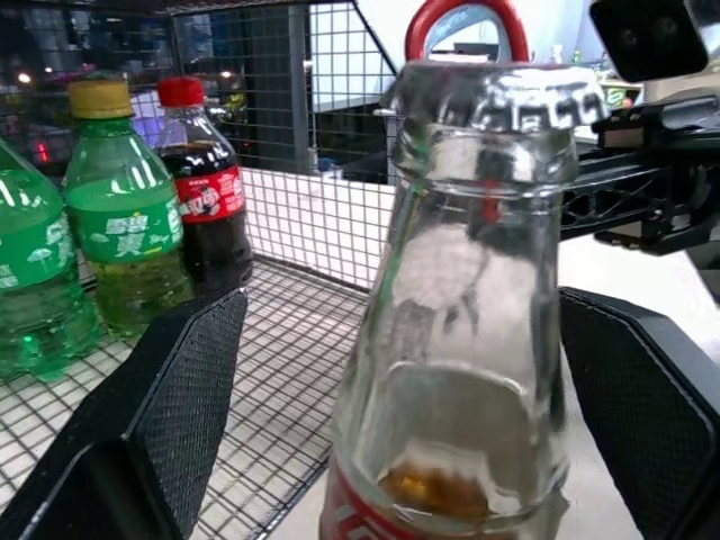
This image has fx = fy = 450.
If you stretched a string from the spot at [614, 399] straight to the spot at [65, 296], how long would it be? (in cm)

27.0 cm

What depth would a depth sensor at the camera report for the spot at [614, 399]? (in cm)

7.6 cm

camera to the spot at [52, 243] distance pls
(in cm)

23.0 cm

